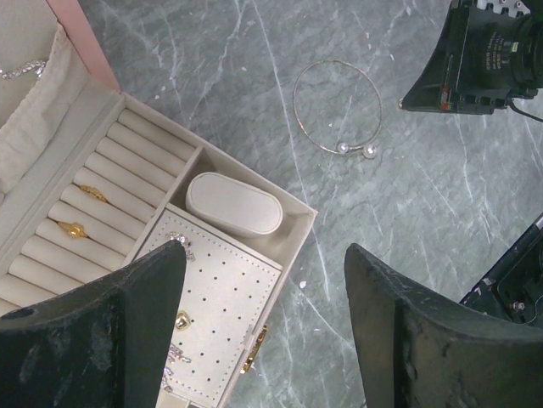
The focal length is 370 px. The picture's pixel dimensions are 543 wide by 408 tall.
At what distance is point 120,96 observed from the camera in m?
0.26

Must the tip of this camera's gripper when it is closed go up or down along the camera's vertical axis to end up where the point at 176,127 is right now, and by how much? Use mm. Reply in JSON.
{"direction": "up", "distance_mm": 74}

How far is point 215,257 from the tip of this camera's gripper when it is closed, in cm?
12.2

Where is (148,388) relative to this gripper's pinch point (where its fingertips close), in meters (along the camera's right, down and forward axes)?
(-0.034, 0.037, -0.041)

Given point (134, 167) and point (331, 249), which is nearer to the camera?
point (134, 167)

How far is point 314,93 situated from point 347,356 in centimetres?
27.6

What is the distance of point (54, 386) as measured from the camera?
64mm

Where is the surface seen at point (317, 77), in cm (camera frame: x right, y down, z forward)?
(5.1, -13.9, 40.3)

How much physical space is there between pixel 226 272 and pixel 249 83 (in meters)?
0.21

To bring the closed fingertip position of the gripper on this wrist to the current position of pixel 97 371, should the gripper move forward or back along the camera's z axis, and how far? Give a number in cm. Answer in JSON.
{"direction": "back", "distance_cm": 7.1}

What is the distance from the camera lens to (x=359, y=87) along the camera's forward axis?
417mm

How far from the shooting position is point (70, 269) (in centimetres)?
24.3

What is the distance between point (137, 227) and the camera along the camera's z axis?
0.26m

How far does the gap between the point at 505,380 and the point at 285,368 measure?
32.2cm

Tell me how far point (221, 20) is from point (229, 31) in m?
0.01

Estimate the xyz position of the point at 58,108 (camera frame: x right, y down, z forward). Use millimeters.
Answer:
(-132, -59, 229)

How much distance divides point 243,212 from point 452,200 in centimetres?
28.9

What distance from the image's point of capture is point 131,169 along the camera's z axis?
26.6cm

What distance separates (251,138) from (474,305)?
318mm

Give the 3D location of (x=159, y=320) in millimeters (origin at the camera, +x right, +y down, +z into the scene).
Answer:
(-36, 37, 117)

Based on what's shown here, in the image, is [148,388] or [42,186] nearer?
[148,388]

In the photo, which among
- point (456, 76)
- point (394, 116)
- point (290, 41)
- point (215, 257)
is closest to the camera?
point (215, 257)

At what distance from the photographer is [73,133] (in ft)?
0.80

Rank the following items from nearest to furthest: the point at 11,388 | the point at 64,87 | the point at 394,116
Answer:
the point at 11,388, the point at 64,87, the point at 394,116

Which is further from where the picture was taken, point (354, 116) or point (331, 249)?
point (354, 116)

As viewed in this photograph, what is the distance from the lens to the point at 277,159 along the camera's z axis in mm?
373

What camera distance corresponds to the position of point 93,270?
0.811ft
